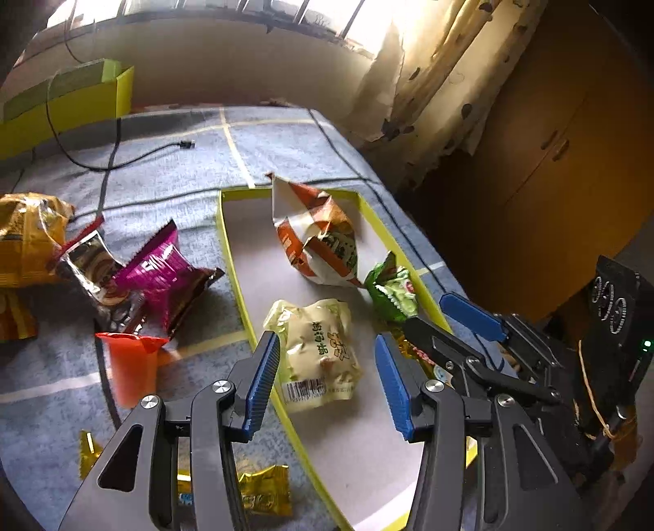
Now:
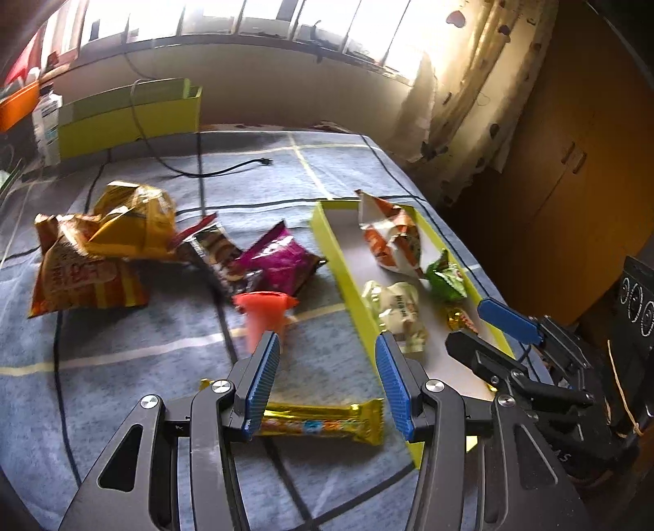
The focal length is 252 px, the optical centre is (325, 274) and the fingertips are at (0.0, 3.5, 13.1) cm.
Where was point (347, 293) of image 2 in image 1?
[247, 317]
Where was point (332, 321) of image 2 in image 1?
[226, 357]
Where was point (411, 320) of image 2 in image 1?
[333, 359]
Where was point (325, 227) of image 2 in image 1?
[223, 228]
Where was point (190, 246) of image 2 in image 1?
[67, 265]
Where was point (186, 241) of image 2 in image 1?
[62, 259]
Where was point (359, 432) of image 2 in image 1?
[255, 507]
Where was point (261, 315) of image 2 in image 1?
[121, 360]
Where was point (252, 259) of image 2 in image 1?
[127, 278]
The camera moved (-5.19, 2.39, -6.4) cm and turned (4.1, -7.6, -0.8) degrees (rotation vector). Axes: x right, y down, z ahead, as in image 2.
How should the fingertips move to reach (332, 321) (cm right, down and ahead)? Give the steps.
Same point in image 1: (226, 357)
Lens distortion: too large to triangulate
Depth ≈ 21.7 cm
Right of the camera = (x - centre x) * depth / focal length = (332 - 325) * 21.7 / 252 = 0.6 cm
Down from the camera = (y - centre y) * depth / focal length = (321 - 274) * 21.7 / 252 = 4.0 cm
From the fingertips = (right, down, depth) - fingertips = (0.6, 4.0, 21.7) - (0.0, 3.5, 13.1) = (0.6, 0.5, 8.6) cm
Between the fingers? no
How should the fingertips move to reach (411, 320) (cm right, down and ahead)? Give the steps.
Same point in image 1: (333, 359)
Lens distortion: small
With the camera's turn undone = (333, 359) rotated by (-4.1, 7.6, 0.8) degrees = (366, 381)
Disparity in y = 381 - 320 = 61 px
Pixels from centre = 381 - 274 = 107 px
Depth = (focal length * move down - pixels from centre * move ahead) / disparity = (252 * 2.39 - 107 * (-6.4)) / 61 = (602.28 - (-684.8)) / 61 = 1287.08 / 61 = 21.1 cm
Right of the camera ≈ 7.7 cm
Down from the camera ≈ 4.0 cm
From the fingertips = (right, down, depth) - fingertips = (7.7, 4.0, 21.1) - (0.0, 3.5, 13.1) = (7.7, 0.5, 8.0) cm
Between the fingers? no
